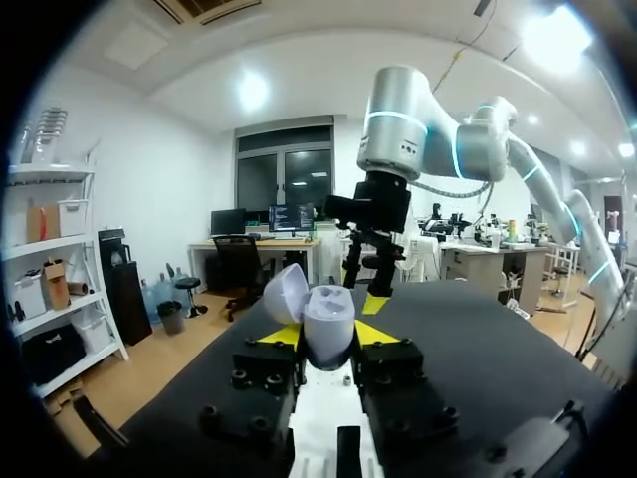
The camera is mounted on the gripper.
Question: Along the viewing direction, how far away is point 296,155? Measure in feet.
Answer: 10 feet.

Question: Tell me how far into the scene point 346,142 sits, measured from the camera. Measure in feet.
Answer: 9 feet.

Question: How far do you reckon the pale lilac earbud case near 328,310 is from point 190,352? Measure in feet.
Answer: 6 feet.

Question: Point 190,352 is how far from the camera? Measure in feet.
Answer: 4 feet.

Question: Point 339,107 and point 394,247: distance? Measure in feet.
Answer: 9 feet.

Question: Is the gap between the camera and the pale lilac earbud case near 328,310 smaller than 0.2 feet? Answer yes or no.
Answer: No.

